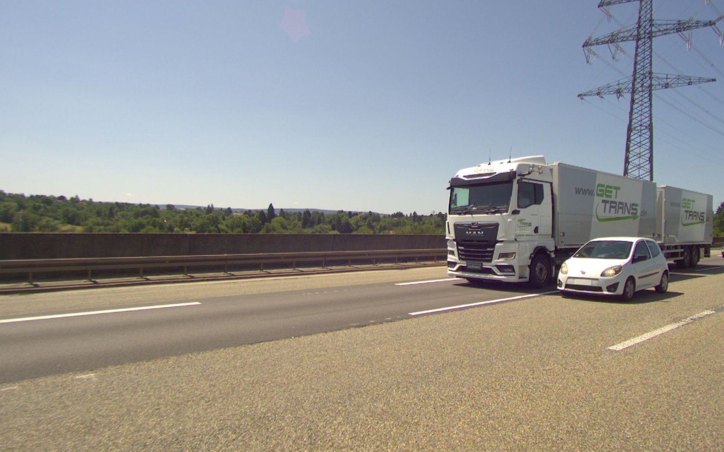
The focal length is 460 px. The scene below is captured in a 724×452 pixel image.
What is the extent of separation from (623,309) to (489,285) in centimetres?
437

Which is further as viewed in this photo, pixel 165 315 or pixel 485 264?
pixel 485 264

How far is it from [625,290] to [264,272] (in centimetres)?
1100

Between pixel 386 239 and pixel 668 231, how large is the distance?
39.8ft

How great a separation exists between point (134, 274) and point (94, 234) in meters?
1.62

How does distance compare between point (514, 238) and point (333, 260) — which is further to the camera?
point (333, 260)

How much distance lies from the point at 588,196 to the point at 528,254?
3.96 metres

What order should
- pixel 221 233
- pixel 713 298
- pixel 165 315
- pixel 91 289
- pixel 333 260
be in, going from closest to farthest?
pixel 165 315
pixel 713 298
pixel 91 289
pixel 221 233
pixel 333 260

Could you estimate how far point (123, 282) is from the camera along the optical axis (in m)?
13.1

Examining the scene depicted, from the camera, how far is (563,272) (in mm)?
11180

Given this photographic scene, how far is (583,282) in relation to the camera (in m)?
10.6

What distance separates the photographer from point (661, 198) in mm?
19380

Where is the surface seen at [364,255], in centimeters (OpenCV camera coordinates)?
(11, 119, 1899)

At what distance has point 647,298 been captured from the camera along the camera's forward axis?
10.5m

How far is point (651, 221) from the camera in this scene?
17832 mm

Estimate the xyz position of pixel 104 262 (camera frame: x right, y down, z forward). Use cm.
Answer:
(-728, 100, 1312)

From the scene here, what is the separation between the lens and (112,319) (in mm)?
7984

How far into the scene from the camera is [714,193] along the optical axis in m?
23.3

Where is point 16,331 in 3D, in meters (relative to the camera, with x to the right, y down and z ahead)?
(-5.24, 1.54, 7.06)

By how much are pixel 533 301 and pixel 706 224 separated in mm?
18223

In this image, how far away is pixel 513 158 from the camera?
13159 mm

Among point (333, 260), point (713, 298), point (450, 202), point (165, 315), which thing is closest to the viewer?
point (165, 315)

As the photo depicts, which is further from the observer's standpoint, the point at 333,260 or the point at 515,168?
the point at 333,260
